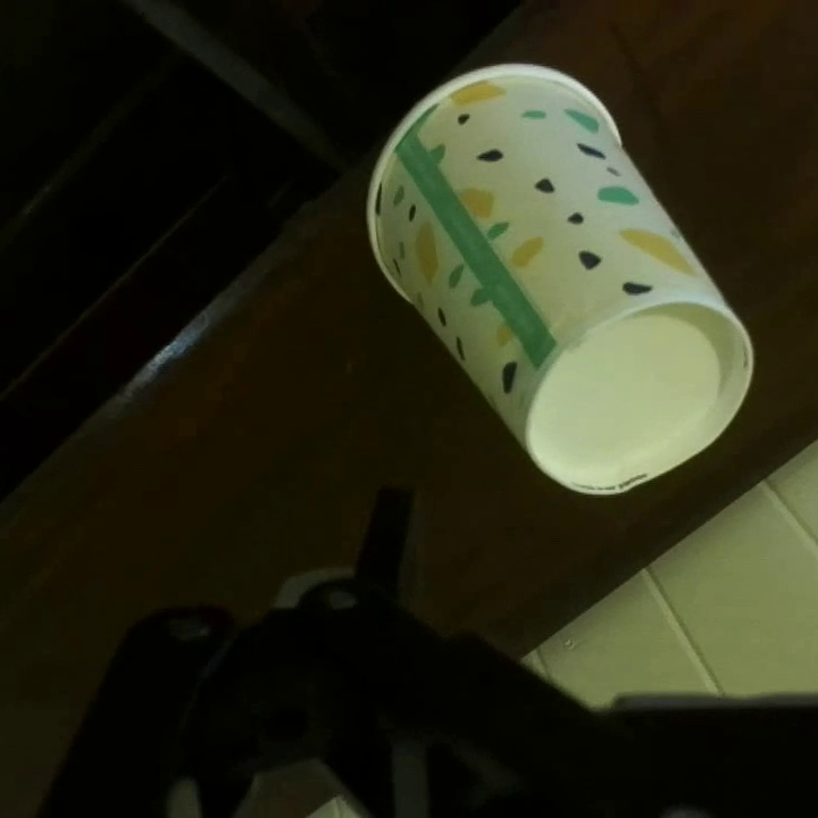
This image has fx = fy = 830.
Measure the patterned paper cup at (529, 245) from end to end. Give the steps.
True span ~ 13.0 cm
Edges: (432, 92), (670, 469)
Span in pixels = sqrt((670 - 432)**2 + (469 - 92)**2) = 446 px
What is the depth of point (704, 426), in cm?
22.2
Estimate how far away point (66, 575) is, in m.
0.321
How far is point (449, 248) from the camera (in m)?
0.221
